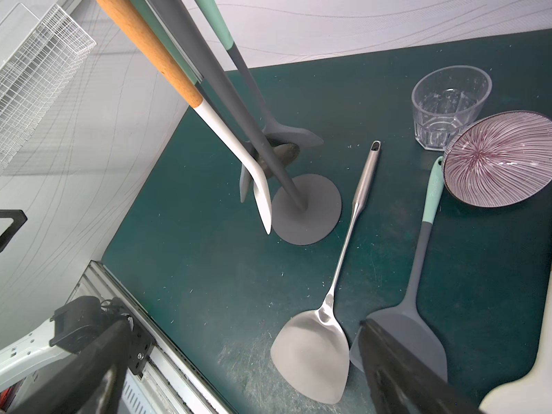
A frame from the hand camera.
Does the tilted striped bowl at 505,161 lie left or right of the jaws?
Right.

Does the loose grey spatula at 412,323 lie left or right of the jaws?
Right.

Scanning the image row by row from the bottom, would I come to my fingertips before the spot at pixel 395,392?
No.

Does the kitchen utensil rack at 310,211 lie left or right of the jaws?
Right.

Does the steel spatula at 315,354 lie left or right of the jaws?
Right.

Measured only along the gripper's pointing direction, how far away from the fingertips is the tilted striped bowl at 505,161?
9 in.

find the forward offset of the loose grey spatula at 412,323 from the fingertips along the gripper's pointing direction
6 in.

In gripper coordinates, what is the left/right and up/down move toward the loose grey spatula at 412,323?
Right by 9 in, down by 7 in.

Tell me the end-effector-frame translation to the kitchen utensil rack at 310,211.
Right by 5 in, down by 5 in, forward by 13 in.

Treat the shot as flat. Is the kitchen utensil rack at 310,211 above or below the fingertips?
Above.

